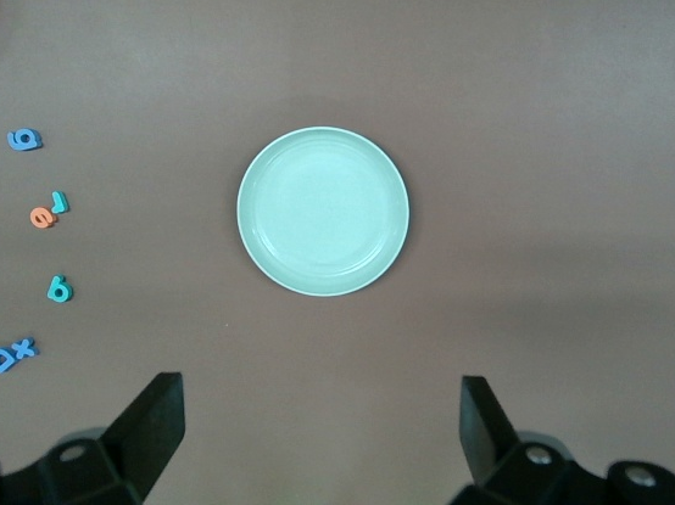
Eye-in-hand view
1. How much is the width of the green plate? In cm, please. Format: JSON
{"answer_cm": 20}
